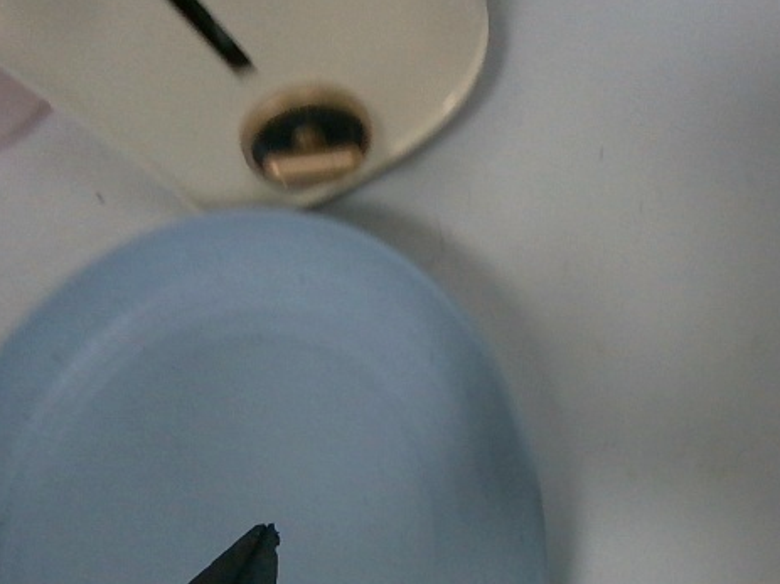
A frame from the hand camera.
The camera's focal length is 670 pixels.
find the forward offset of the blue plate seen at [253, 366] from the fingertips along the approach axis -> 5.2 inches
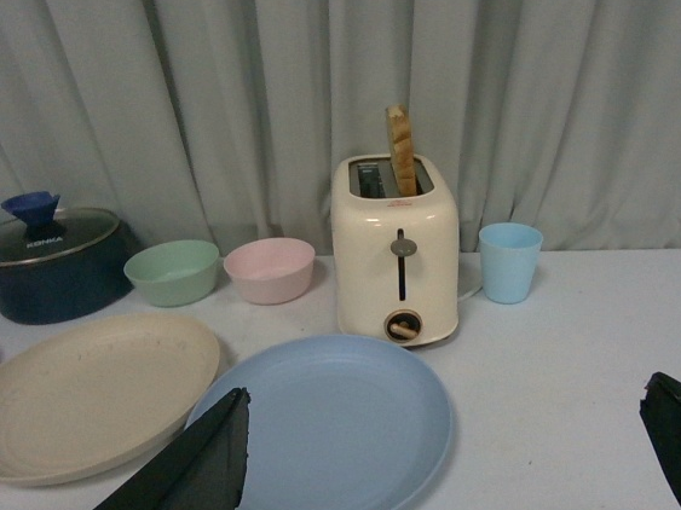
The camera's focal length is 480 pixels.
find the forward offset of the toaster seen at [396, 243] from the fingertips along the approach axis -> 13.1 inches
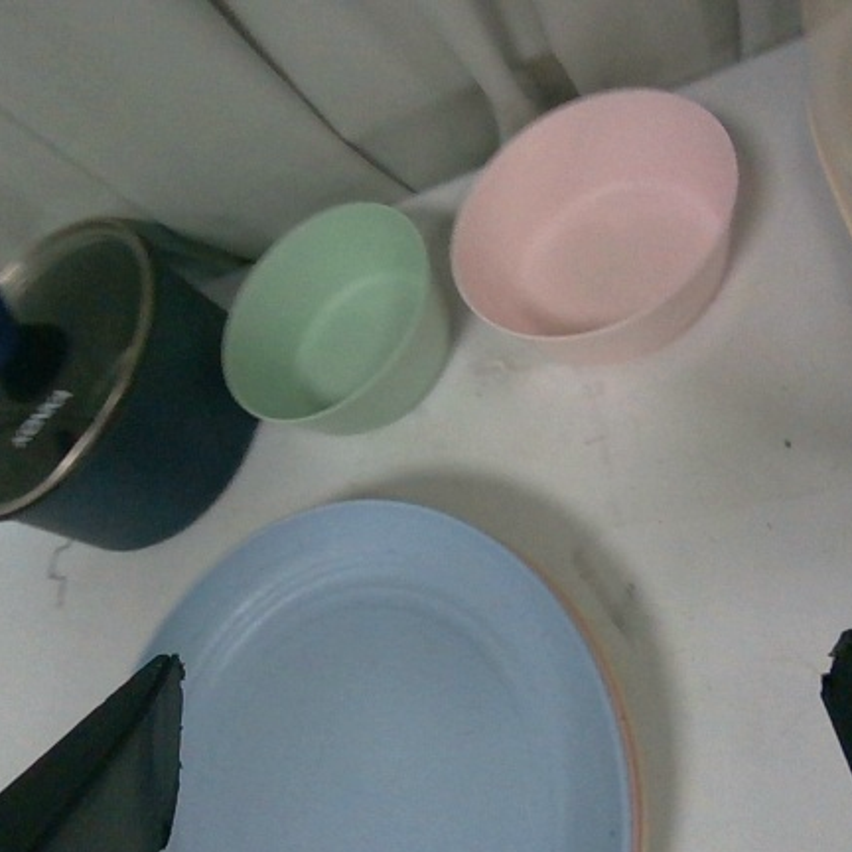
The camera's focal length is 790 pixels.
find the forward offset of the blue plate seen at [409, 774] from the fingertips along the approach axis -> 5.4 inches
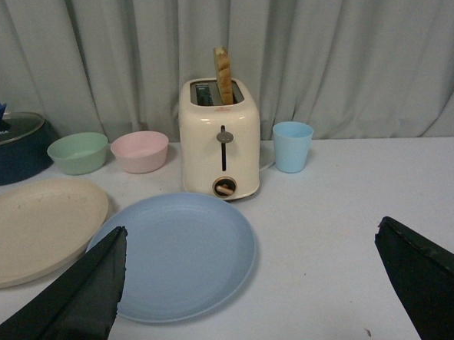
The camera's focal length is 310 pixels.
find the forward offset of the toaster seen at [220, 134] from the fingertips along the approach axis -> 13.1 inches
